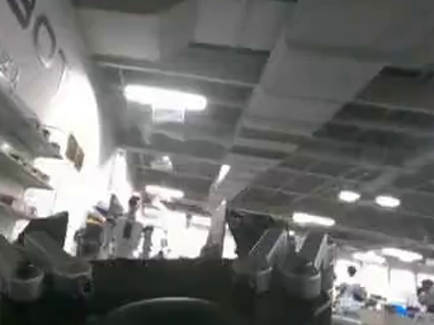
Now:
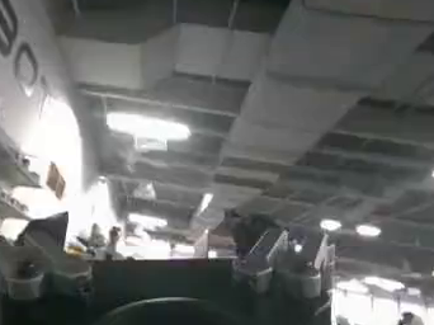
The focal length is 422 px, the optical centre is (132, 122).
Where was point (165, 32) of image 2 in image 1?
[184, 1]
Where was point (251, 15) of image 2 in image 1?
out of view
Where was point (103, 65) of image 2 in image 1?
[121, 36]
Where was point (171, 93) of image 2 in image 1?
[190, 64]
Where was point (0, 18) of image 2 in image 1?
out of view
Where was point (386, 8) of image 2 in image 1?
out of view
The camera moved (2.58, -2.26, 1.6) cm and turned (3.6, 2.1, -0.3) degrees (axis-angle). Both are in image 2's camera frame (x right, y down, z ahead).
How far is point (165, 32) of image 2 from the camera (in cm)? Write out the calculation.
Same point in image 1: (184, 1)
Lens distortion: small
Without the rotation = (184, 1) rotated by (-3.6, -2.1, 0.3) degrees = (168, 30)
Disparity in x = 168 - 165 = 3 px, too small to triangulate
Depth: about 408.0 cm
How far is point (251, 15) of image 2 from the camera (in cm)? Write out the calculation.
Same point in image 1: out of view, so can't triangulate
Depth: about 385.9 cm
